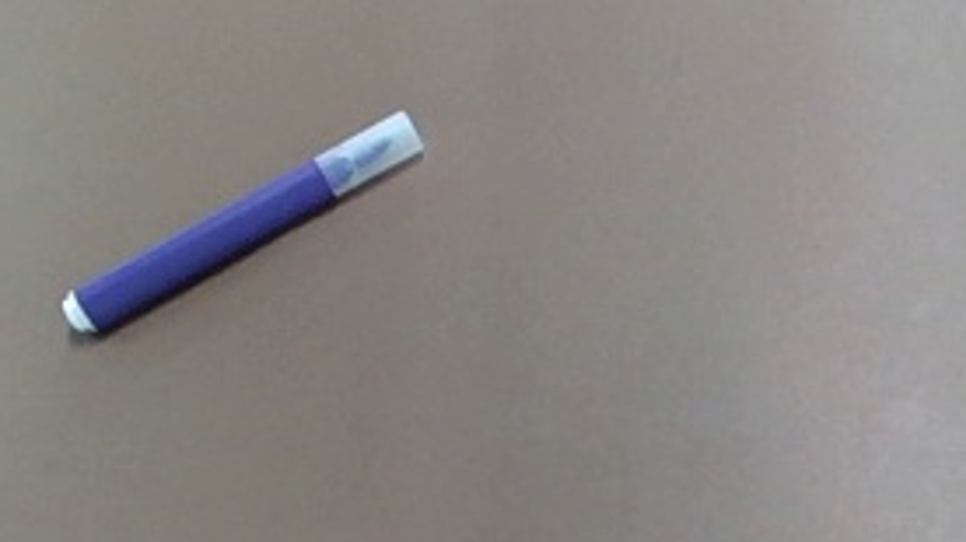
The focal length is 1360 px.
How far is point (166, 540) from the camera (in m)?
0.403
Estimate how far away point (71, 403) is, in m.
0.437
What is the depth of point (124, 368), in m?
0.442
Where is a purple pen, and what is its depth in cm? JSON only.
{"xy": [390, 145], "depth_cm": 46.7}
